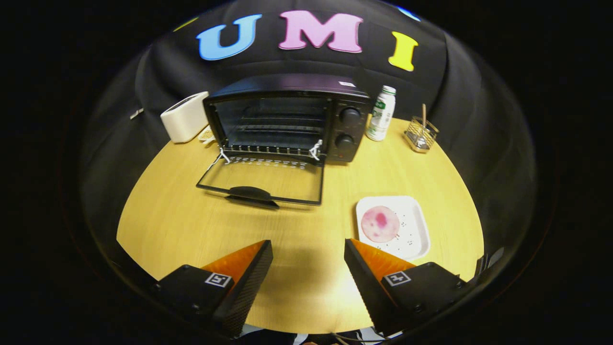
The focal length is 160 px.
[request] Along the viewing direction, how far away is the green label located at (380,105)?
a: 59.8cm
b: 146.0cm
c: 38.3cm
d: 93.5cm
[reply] c
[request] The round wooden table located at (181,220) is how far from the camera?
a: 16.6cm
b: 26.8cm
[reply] b
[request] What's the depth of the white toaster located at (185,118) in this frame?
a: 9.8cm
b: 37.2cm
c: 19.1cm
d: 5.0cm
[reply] b
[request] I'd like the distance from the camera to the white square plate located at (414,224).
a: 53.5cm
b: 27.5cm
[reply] b
